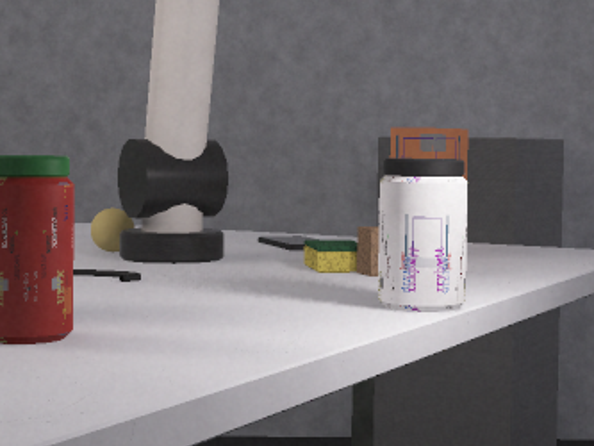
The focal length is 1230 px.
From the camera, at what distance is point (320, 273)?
4.485 ft

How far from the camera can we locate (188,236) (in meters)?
1.464

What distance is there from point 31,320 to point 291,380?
7.79 inches

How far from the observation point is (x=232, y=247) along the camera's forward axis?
1.701 meters

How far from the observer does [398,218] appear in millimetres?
1062

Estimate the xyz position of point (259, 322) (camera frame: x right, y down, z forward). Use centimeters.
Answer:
(-3.0, 8.0, 99.7)

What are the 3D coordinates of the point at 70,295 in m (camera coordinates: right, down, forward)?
(-0.164, 0.052, 0.899)

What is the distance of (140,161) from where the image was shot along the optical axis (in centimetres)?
146.8

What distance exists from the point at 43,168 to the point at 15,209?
0.114 ft

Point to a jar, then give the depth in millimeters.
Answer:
(24, 248), 869 millimeters

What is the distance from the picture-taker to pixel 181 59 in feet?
4.745

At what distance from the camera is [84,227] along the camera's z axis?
2048mm

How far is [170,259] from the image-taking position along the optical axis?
146.0 centimetres

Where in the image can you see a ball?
(109, 229)
